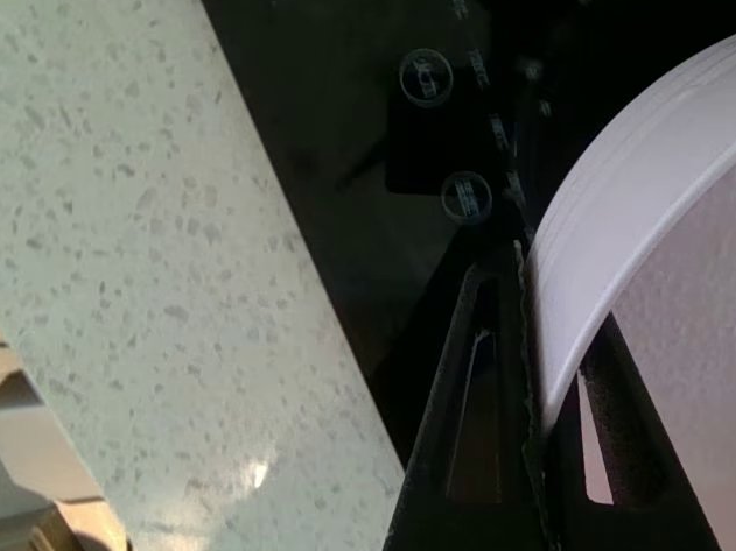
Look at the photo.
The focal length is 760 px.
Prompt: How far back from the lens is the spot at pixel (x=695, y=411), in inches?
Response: 6.7 inches.

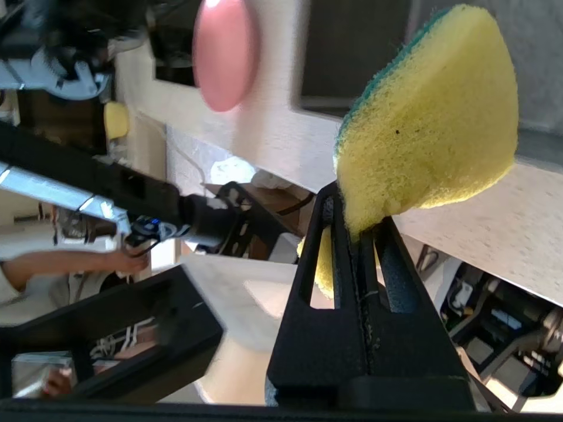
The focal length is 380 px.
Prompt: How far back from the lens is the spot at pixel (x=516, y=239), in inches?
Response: 11.8 inches.

